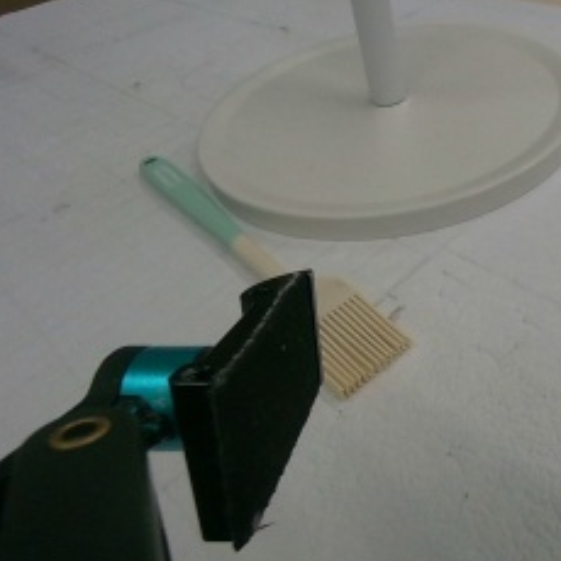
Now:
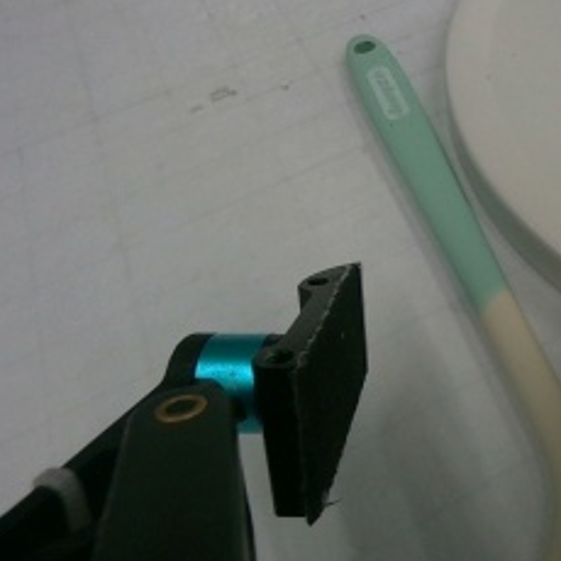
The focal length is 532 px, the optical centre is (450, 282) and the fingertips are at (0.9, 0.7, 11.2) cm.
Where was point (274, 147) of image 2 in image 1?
[103, 222]
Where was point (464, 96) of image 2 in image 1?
[212, 165]
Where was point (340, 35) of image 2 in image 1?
[134, 162]
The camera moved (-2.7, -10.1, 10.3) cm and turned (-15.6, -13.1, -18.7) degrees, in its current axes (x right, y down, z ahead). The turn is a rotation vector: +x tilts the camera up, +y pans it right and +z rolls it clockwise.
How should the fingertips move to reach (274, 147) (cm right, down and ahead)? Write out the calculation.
Match in image 1: (103, 222)
Lens distortion: small
Without the rotation = (103, 222) rotated by (15.6, 13.1, 18.7) degrees = (290, -6)
Shift in y = -6 − 147 = -153 px
Pixels from centre = -6 − 282 = -288 px
Depth = (focal length × move down − pixels from centre × move ahead) / shift = (532 × (-10.1) − (-288) × 10.3) / (-153) = (-5373.2 − (-2966.4)) / (-153) = -2406.8 / (-153) = 15.7 cm
Right of the camera = (x − centre x) × depth / focal length = (274 − 450) × 15.7 / 532 = -5.2 cm
Down from the camera = (y − centre y) × depth / focal length = (147 − 282) × 15.7 / 532 = -4.0 cm
Offset = (right, down, depth) − fingertips = (-5.2, -4.0, 15.7) − (0.9, 0.7, 11.2) = (-6.1, -4.7, 4.5) cm
Between the fingers? no
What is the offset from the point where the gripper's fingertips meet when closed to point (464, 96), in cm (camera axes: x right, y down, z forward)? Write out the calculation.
Match in image 1: (212, 165)
Lens distortion: small
Without the rotation = (212, 165) rotated by (15.6, 13.1, 18.7) degrees = (401, -42)
Shift in y = -42 − 96 = -138 px
Pixels from centre = -42 − 282 = -324 px
Depth = (focal length × move down − pixels from centre × move ahead) / shift = (532 × (-10.1) − (-324) × 10.3) / (-138) = (-5373.2 − (-3337.2)) / (-138) = -2036 / (-138) = 14.8 cm
Right of the camera = (x − centre x) × depth / focal length = (464 − 450) × 14.8 / 532 = 0.4 cm
Down from the camera = (y − centre y) × depth / focal length = (96 − 282) × 14.8 / 532 = -5.2 cm
Offset = (right, down, depth) − fingertips = (0.4, -5.2, 14.8) − (0.9, 0.7, 11.2) = (-0.5, -5.9, 3.6) cm
Between the fingers? no
